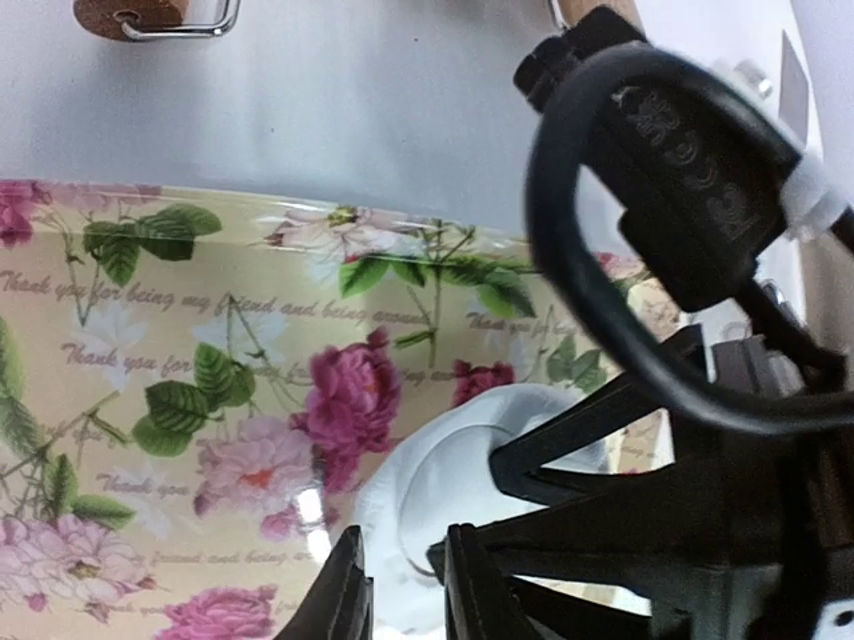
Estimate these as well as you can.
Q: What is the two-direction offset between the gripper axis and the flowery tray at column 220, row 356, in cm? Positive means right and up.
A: [-5.1, 3.0]
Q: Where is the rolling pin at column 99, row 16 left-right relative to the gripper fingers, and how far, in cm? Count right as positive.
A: -7.7
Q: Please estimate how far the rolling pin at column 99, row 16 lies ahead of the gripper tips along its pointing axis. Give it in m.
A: 0.036
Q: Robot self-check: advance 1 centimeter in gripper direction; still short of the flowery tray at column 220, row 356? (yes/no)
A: Yes
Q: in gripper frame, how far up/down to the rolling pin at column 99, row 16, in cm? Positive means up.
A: 11.9
